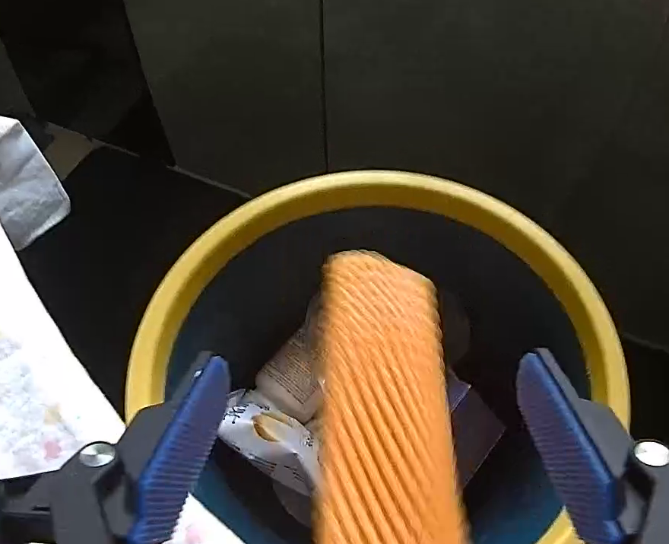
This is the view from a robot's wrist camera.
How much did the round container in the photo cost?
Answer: Can't tell from the photo.
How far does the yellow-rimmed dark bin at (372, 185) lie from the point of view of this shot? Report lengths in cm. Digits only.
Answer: 25.1
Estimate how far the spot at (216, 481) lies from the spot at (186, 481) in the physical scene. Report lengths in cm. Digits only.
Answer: 15.1
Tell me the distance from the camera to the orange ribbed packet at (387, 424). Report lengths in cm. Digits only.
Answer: 16.4
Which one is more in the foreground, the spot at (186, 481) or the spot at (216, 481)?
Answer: spot at (186, 481)
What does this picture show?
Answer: A gripper's two blue-padded fingers are over a yellow-rimmed bin holding several packages, with a long orange ribbed object between the fingers and a white, patterned cloth-like sheet at the left.
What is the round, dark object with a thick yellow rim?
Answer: A bin
